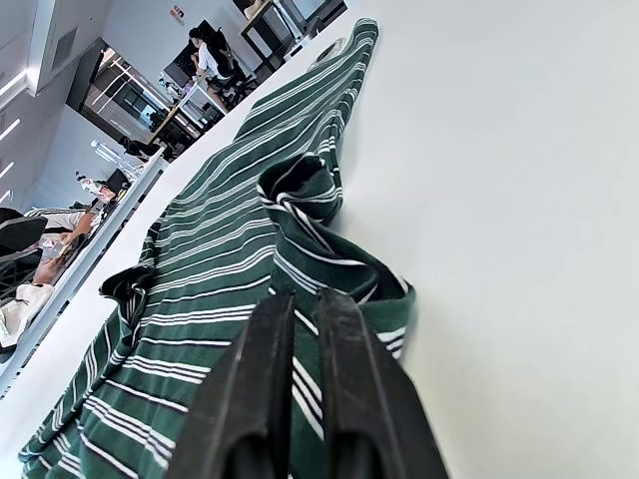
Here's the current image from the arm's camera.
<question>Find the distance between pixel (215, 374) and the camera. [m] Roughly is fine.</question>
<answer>0.06</answer>
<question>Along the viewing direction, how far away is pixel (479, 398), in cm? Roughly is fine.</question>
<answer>9</answer>
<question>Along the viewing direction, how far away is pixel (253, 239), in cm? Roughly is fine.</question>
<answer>20</answer>
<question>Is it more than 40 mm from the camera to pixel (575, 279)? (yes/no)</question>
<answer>Yes.</answer>
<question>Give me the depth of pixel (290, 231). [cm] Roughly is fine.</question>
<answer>14</answer>
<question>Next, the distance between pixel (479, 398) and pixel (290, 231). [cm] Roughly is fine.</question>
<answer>10</answer>
